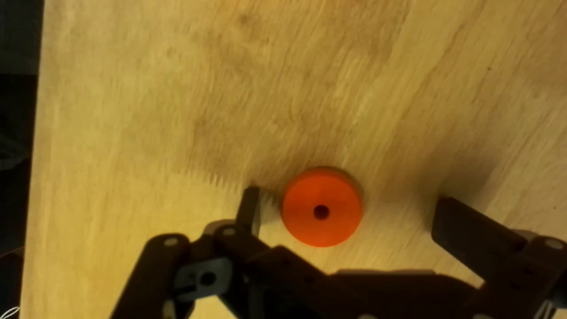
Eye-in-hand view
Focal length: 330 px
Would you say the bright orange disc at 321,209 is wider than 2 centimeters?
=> Yes
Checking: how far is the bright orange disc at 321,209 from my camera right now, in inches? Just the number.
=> 5.8
